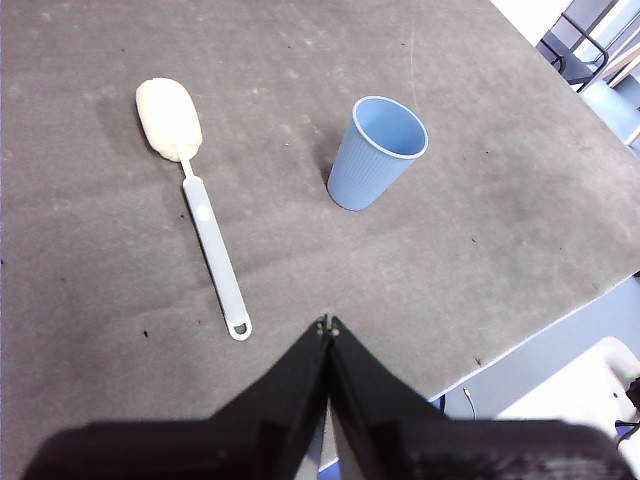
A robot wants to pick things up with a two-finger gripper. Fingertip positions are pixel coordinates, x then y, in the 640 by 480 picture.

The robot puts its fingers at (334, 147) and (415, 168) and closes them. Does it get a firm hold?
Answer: Yes

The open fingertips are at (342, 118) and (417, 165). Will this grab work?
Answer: Yes

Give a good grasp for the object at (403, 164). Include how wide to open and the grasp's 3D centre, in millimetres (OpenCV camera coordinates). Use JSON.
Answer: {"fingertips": [[340, 120], [416, 169]], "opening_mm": 90, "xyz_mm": [52, -97, 457]}

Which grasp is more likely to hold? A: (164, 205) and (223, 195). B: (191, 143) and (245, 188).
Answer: A

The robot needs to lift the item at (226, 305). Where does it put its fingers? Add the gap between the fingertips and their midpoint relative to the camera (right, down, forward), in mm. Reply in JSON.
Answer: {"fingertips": [[156, 189], [213, 174]], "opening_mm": 61, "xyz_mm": [-141, -59, 454]}

